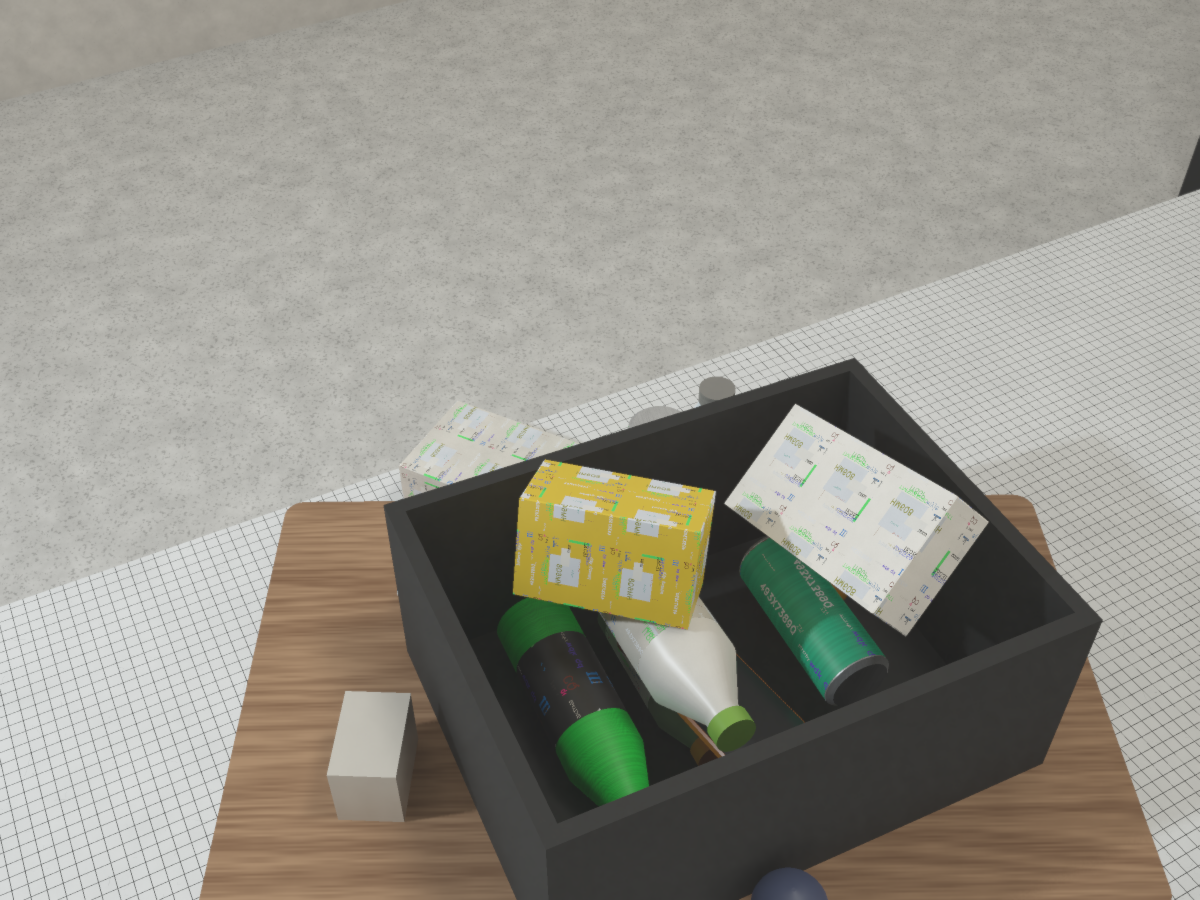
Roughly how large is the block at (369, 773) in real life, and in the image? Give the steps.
True size ≈ 9.2 cm
Edges: (362, 820), (383, 692)
Size in pixels = √((383 - 362)² + (820 - 692)²) = 130 px
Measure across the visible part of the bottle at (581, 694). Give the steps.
True size ≈ 5.8 cm
Edges: (538, 716), (609, 681)
Size in pixels = √((609 - 538)² + (716 - 681)²) = 79 px
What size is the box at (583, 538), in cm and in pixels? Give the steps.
True size ≈ 13.0 cm
Edges: (517, 526), (705, 561)
Size in pixels = √((705 - 517)² + (561 - 526)²) = 191 px
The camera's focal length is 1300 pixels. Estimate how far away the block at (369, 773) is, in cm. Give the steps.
Distance = focal length · true size / size in pixels = 1300 · 9.2 / 130 = 92.0 cm
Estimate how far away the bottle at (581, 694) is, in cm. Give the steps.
Distance = focal length · true size / size in pixels = 1300 · 5.8 / 79 = 95.4 cm
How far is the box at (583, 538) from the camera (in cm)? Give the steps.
Distance = focal length · true size / size in pixels = 1300 · 13.0 / 191 = 88.5 cm
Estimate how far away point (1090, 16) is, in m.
3.395
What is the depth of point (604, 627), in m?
1.029
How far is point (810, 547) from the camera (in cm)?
90.3
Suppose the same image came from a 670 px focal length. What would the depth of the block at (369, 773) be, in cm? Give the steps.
Distance = focal length · true size / size in pixels = 670 · 9.2 / 130 = 47.4 cm
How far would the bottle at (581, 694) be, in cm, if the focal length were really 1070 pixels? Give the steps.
Distance = focal length · true size / size in pixels = 1070 · 5.8 / 79 = 78.6 cm
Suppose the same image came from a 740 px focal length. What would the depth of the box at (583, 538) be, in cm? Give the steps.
Distance = focal length · true size / size in pixels = 740 · 13.0 / 191 = 50.4 cm
